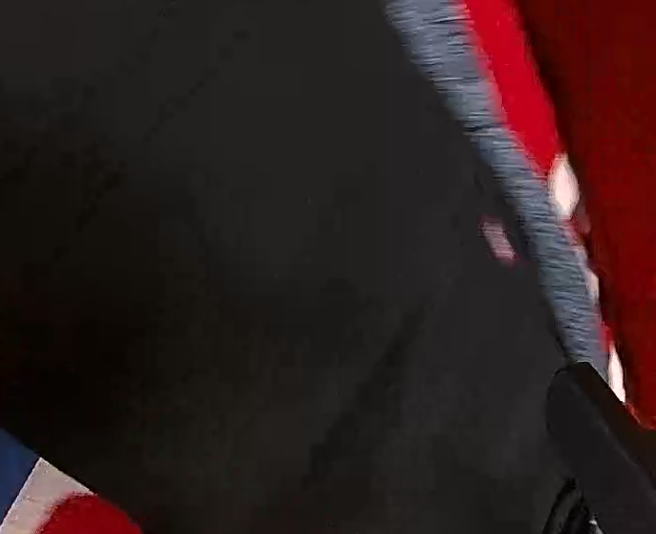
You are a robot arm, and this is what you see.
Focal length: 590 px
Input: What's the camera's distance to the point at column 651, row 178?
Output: Somewhere near 29 cm.
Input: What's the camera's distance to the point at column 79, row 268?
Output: Somewhere near 12 cm.
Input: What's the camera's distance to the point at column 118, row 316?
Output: Somewhere near 13 cm.
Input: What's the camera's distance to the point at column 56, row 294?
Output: Somewhere near 12 cm.
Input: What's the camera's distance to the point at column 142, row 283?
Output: Somewhere near 14 cm.
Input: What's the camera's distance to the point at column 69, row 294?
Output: Somewhere near 12 cm.
